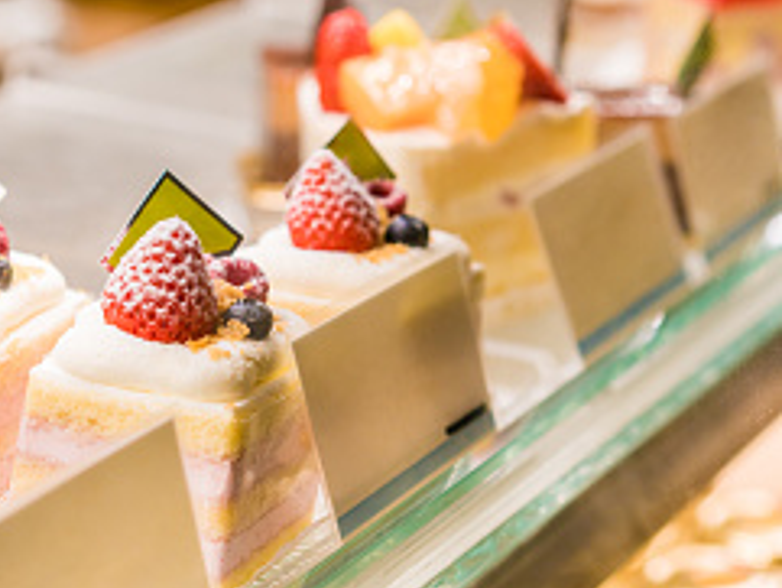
Say whether the spot at pixel (27, 579) sits closer to the lens than the layered sponge cake at pixel (196, 381) does.
Options: Yes | No
Yes
Say whether the spot at pixel (683, 365) sits closer to the lens than the spot at pixel (261, 566) does.
Options: No | Yes
No
Say whether the spot at pixel (439, 180) sits closer to the lens than the cake garnish at pixel (180, 209) does.
Options: Yes | No
No
